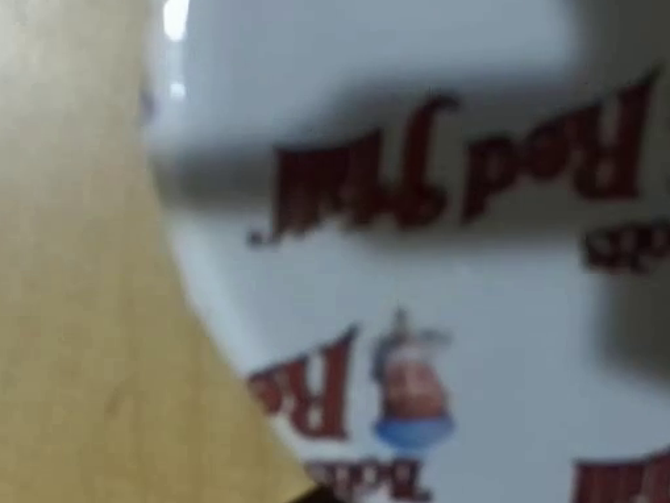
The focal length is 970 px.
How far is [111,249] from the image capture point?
0.172 m

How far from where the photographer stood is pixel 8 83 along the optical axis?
0.556 feet

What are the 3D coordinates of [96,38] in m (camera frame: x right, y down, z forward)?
(-0.040, -0.035, 0.166)

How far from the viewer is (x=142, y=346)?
0.175m

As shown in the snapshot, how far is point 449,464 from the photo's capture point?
0.073 metres

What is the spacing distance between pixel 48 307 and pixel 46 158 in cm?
2.7

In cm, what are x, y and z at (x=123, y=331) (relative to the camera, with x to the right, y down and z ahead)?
(-3.8, 1.5, 17.4)

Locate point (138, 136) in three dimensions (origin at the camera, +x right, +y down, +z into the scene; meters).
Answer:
(-0.034, -0.019, 0.169)

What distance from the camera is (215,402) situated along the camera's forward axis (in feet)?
0.574

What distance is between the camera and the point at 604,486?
73 millimetres

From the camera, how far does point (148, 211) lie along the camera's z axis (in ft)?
0.560

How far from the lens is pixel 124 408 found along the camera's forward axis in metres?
0.177

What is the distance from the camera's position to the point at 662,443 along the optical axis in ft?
0.232

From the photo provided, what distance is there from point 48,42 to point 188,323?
0.174 feet
